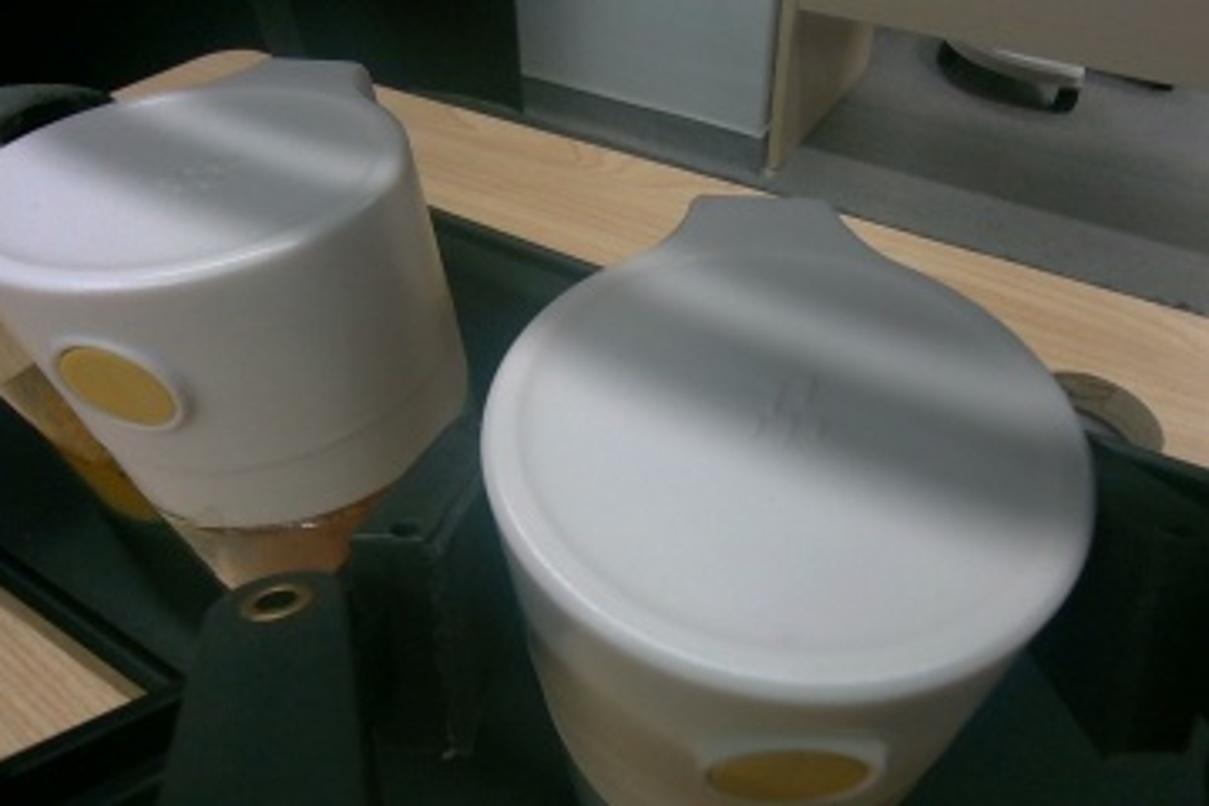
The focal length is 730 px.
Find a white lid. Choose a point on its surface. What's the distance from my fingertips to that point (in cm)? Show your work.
Where the fingertips would meet: at (745, 459), depth ≈ 11.2 cm
White lid: at (784, 448), depth ≈ 6.7 cm
Ahead = object depth - fingertip depth = 6.7 - 11.2 = -4.5 cm
Right of the fingertips ≈ 0.0 cm
Down from the fingertips ≈ -0.4 cm
Straight-line distance = √(ahead² + right² + down²) = √((-4.5)² + 0.0² + (-0.4)²) = 4.5 cm
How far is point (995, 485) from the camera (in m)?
0.065
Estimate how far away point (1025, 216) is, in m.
1.510
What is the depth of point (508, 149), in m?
0.399
